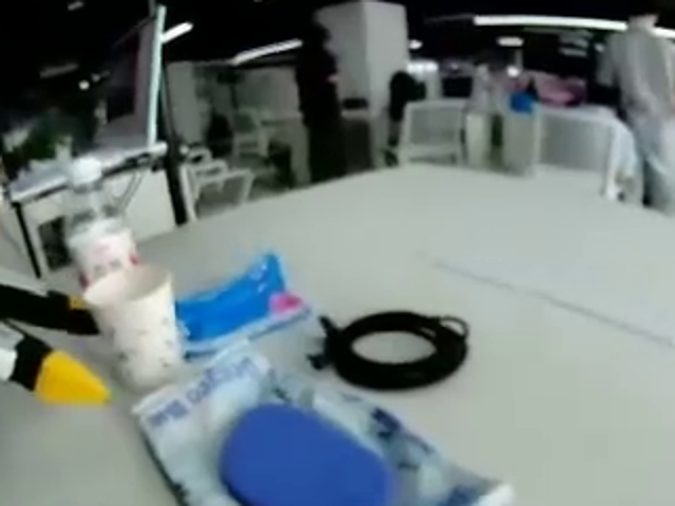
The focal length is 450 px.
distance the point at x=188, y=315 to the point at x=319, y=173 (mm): 3478
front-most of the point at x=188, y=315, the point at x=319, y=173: point at x=188, y=315
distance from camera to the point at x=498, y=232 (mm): 619
